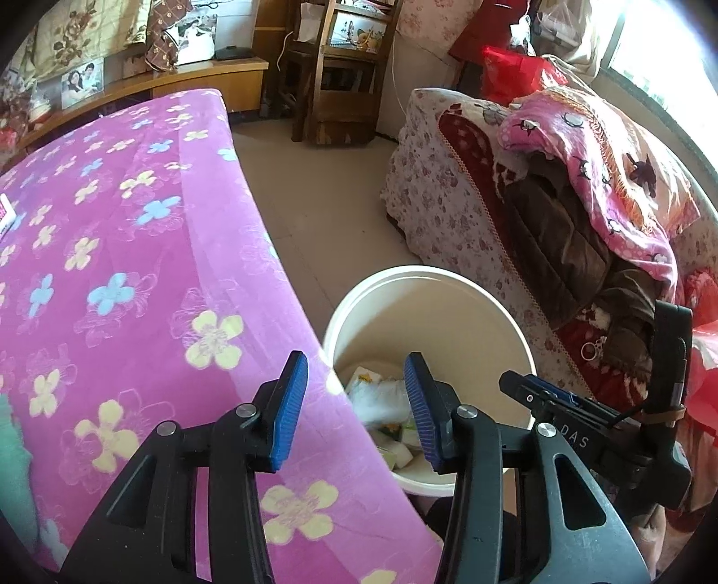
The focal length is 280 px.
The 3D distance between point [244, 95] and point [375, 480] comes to 1447 millimeters.
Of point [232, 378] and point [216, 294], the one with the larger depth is point [216, 294].
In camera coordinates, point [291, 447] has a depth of 125 millimeters.
